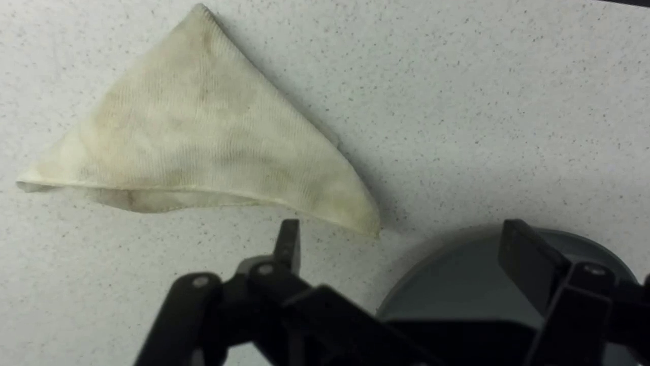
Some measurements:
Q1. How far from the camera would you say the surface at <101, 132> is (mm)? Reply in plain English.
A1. In camera coordinates, the surface at <101, 132> has a depth of 256mm.

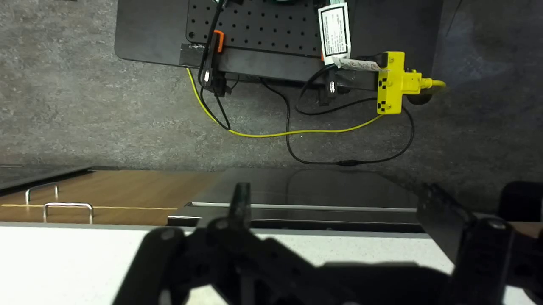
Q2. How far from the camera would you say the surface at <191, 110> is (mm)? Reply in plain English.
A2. In camera coordinates, the surface at <191, 110> has a depth of 1427mm.

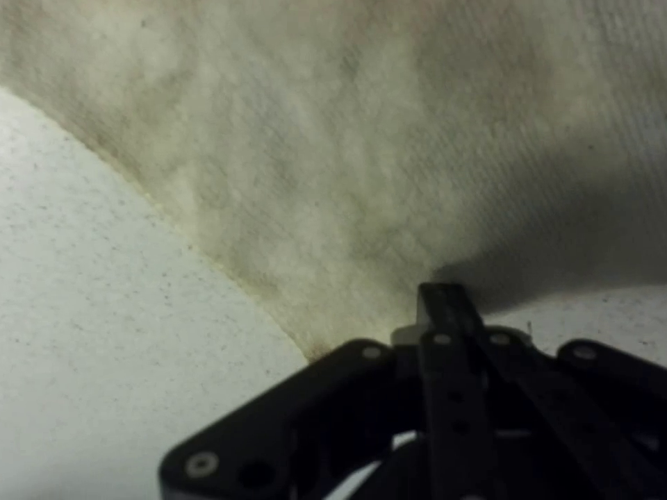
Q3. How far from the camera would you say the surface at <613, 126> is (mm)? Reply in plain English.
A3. In camera coordinates, the surface at <613, 126> has a depth of 126mm.

